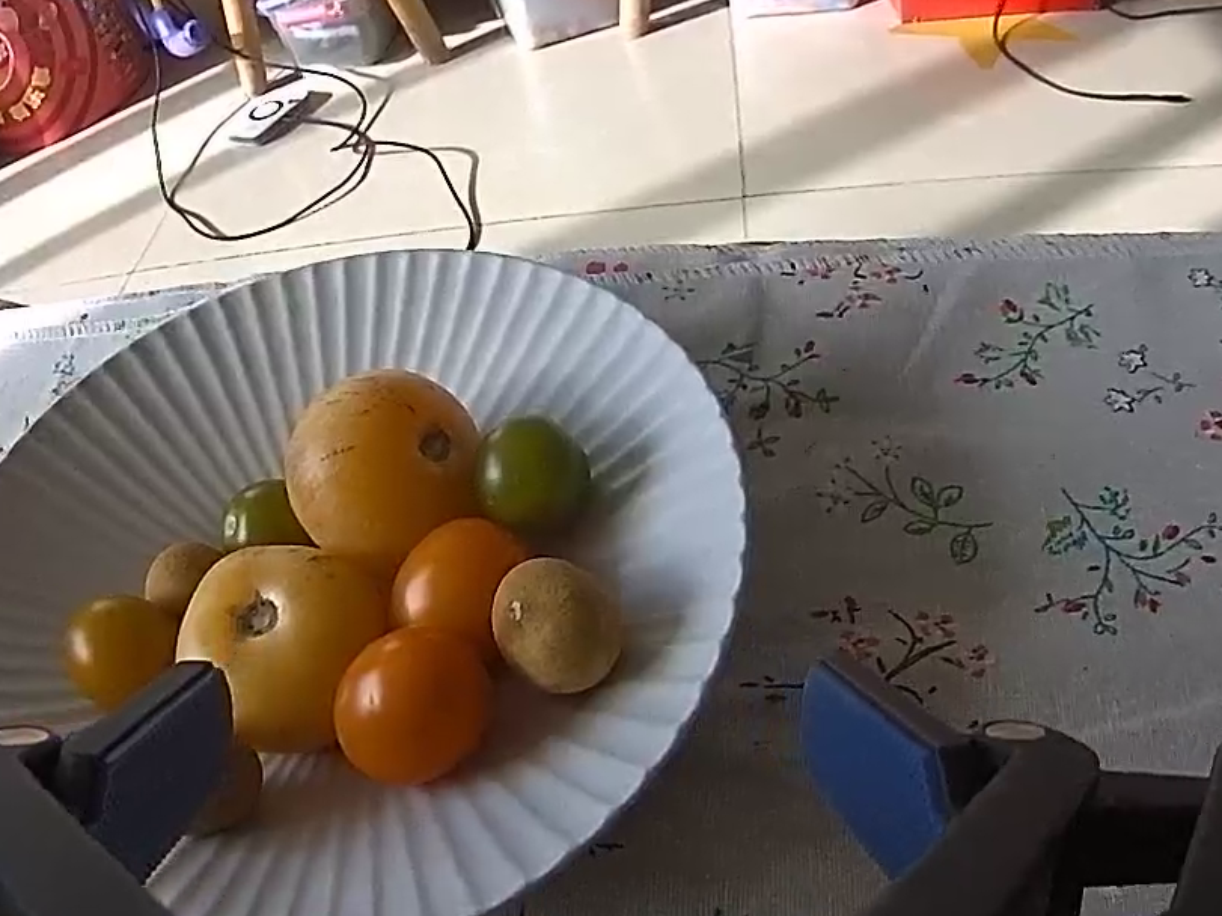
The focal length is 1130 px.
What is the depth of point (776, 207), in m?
0.89
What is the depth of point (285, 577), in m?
0.24
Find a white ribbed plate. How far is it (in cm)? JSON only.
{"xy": [345, 871], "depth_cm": 20.8}
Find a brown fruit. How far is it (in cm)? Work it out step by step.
Position in the image: (378, 463)
Edges: (302, 525), (462, 405)
Apparent size = sqrt((462 - 302)^2 + (525 - 405)^2) = 200 px
Physical size ≈ 4.8 cm
Depth = focal length * physical size / apparent size = 1130 * 4.8 / 200 = 27.1 cm
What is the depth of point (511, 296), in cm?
30.3
